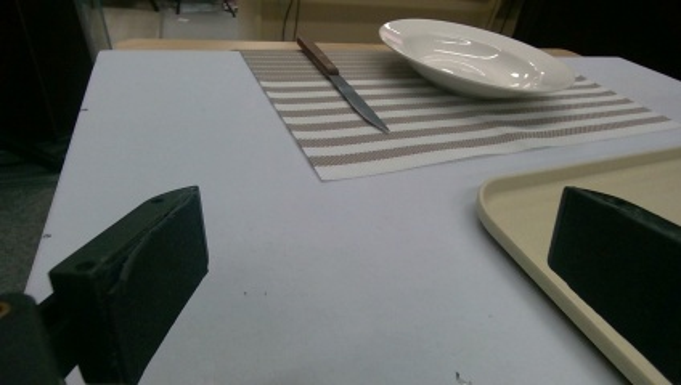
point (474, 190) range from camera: 23.8 cm
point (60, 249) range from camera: 15.4 cm
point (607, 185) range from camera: 26.4 cm
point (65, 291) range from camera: 5.4 cm
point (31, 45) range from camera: 102.8 cm
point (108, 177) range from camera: 19.5 cm
